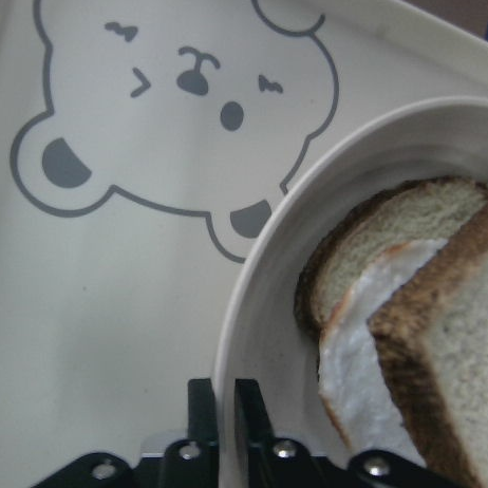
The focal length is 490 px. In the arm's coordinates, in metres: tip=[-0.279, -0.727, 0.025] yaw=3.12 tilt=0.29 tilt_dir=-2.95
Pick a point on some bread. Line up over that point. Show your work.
Bread: at (423, 208)
Spot straight below the gripper: (223, 411)
Gap right in the picture ≈ 0.077 m
Gap up in the picture ≈ 0.067 m
Picture right, in the arm's axes = (cos(yaw), sin(yaw)) = (cos(3.12), sin(3.12)) = (-1.000, 0.022)
Picture up, in the arm's axes = (-sin(yaw), cos(yaw)) = (-0.022, -1.000)
Move = gap right · picture right + gap up · picture up = 0.077 · (-1.000, 0.022) + 0.067 · (-0.022, -1.000) = (-0.078, -0.065) m
Goal = tip + move = (-0.279, -0.727) + (-0.078, -0.065) = (-0.357, -0.792) m
Distance to move = √((-0.078)² + (-0.065)²) = 0.102 m
Lined up before moving (within 0.02 m)? 0.102 ≥ 0.02, so no
